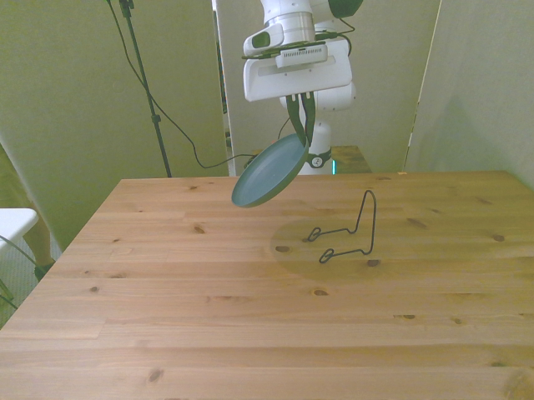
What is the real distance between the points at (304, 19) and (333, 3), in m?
0.093
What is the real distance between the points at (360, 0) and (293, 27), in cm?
15.8
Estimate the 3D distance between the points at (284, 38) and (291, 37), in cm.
1.3
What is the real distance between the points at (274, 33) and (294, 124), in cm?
15.7
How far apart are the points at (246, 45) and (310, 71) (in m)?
0.122
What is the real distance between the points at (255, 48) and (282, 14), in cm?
6.8
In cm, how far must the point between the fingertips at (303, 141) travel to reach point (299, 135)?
1.9
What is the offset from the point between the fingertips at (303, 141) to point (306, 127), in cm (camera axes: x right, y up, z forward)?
0.4, 2.2, -1.6
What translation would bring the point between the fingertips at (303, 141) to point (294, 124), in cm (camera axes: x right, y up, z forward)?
-1.7, 2.8, -1.6
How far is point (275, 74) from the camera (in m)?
0.581
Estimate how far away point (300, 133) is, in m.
0.615
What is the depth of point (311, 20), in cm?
56.0
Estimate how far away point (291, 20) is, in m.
0.540
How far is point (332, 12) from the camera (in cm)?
61.1
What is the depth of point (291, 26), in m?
0.542
